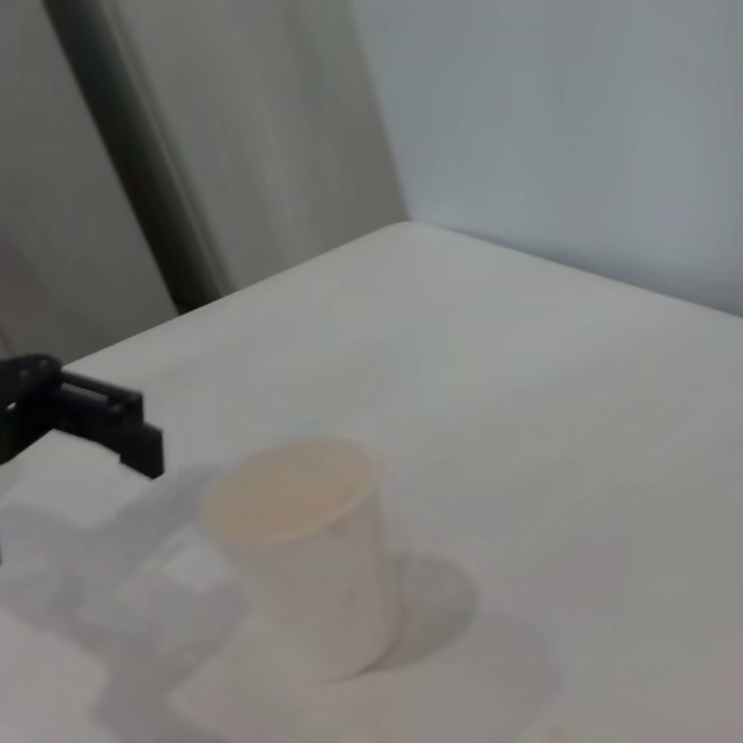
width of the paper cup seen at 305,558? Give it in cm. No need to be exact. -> 6
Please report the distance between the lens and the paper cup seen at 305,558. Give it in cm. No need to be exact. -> 34
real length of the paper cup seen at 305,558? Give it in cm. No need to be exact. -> 10
